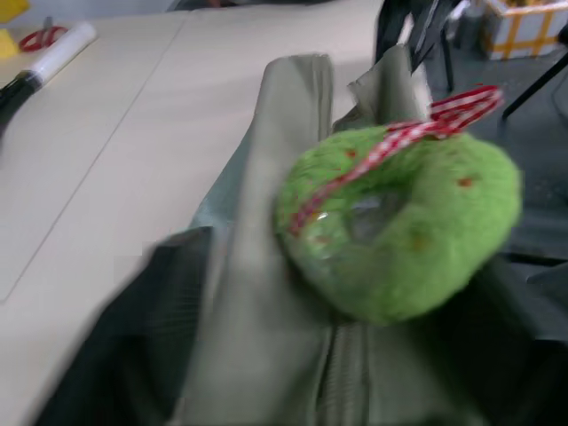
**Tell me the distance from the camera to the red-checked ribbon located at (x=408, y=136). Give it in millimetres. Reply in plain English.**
It's about 77 millimeters away.

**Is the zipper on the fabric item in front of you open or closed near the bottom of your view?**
The zipper looks closed near the bottom of the view.

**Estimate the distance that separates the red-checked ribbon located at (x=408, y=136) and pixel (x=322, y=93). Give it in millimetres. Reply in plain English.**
Roughly 85 millimeters in a straight line.

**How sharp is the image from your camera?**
The image is rather blurry, especially the dark shapes closest to the camera.

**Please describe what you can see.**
A green plush ring with a red and white checked ribbon sits on a grey-green zippered fabric item by a pale tabletop, with blurry dark gripper fingers in the foreground.

